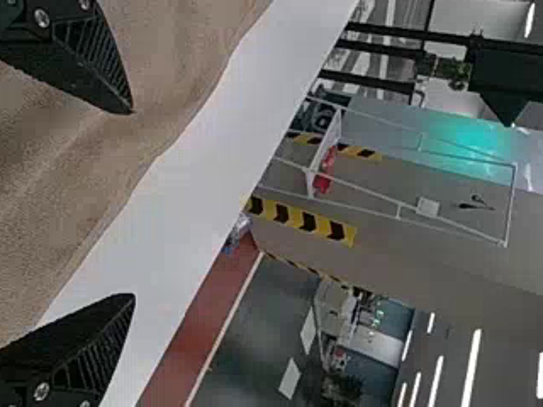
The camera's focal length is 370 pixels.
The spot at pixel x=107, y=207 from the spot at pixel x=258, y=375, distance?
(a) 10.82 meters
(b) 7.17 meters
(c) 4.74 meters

c

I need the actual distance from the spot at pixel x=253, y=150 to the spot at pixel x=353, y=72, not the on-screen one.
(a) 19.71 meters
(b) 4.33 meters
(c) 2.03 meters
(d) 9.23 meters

b

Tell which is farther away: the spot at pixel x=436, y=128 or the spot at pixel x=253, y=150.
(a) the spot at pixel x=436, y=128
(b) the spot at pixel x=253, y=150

a

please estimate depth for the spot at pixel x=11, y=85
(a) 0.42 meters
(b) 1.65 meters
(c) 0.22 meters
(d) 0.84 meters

c

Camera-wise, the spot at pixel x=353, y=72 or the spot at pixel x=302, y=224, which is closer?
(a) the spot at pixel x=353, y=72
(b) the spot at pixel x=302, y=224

b

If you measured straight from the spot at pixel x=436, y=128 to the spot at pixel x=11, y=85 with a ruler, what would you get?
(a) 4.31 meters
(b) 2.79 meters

b

